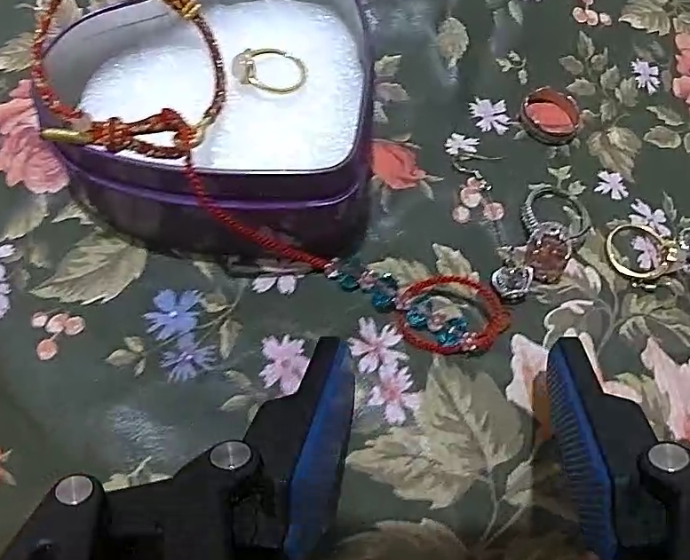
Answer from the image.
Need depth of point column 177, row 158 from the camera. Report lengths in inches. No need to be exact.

5

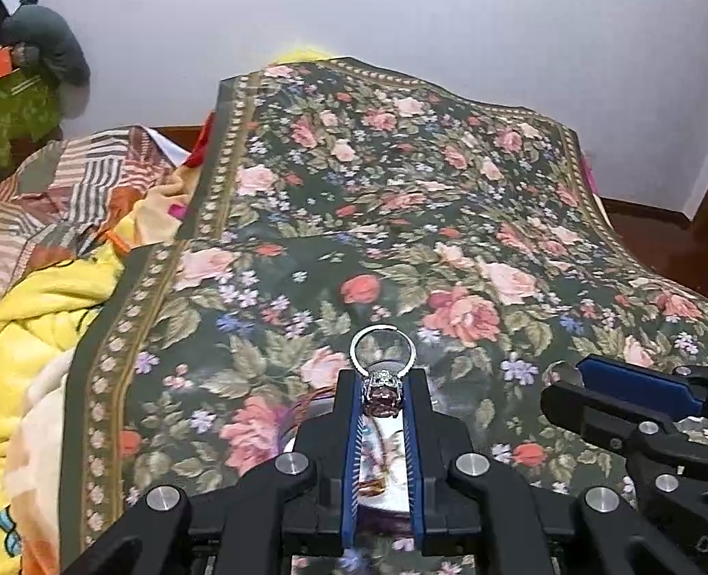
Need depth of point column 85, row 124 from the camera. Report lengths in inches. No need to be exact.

53

